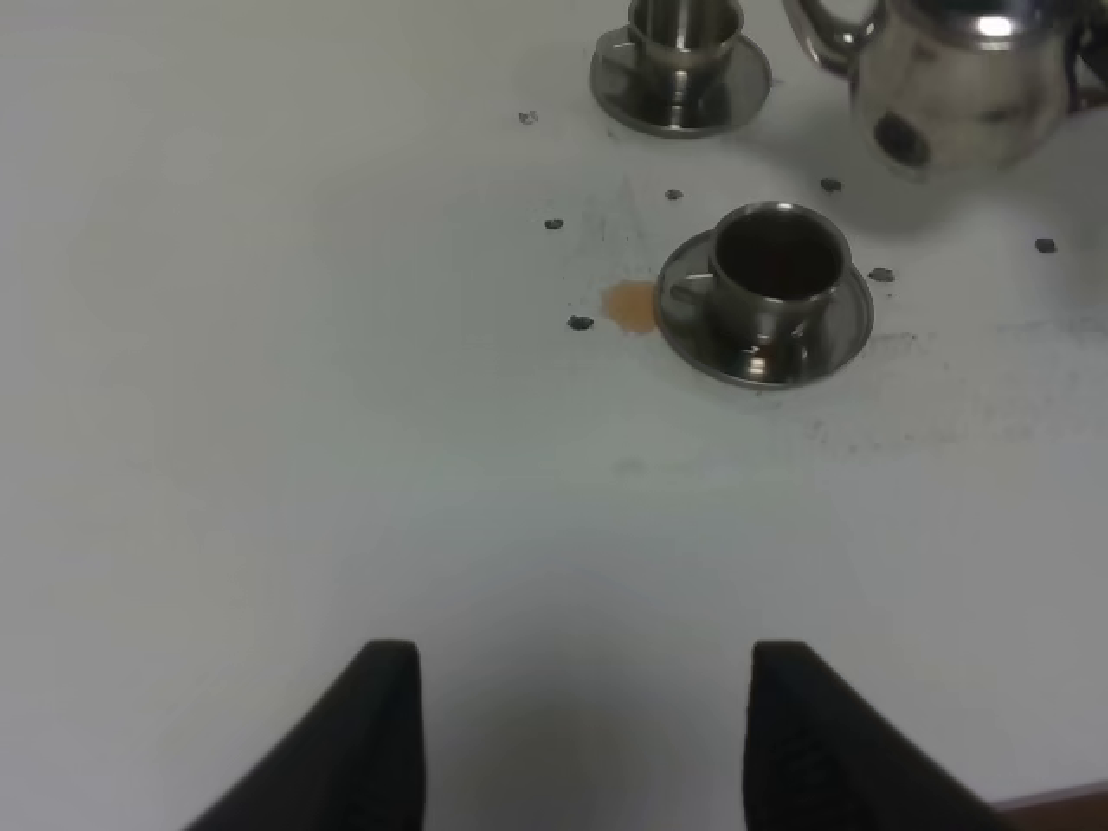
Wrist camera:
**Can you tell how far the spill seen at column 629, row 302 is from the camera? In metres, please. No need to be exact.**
0.46 m

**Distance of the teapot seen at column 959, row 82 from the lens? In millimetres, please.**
368 mm

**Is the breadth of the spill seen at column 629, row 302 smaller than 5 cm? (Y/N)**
Y

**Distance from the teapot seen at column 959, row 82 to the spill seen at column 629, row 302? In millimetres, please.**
158 mm

